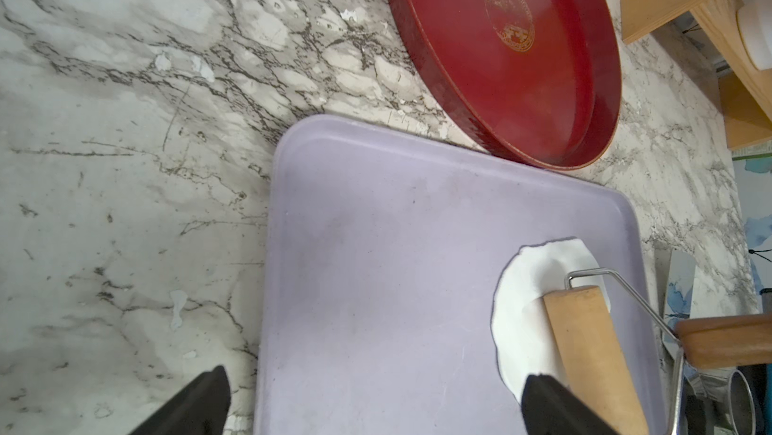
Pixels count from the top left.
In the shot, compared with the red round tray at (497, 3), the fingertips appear lower.
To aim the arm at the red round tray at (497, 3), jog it 0.117 metres right and 0.115 metres up.
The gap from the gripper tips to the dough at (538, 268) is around 0.219 metres.
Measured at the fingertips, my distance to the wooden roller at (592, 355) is 0.216 metres.
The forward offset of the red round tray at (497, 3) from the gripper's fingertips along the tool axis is 0.288 metres.
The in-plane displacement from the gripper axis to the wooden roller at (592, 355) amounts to 0.159 metres right and 0.106 metres down.
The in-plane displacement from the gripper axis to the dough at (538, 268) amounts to 0.137 metres right and 0.074 metres down.
